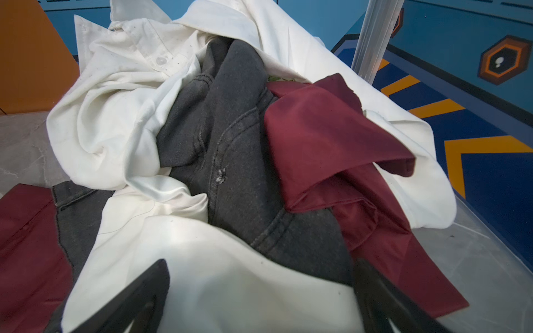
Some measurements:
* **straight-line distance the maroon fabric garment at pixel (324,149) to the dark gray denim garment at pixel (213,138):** 76 mm
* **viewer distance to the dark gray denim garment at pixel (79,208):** 198 mm
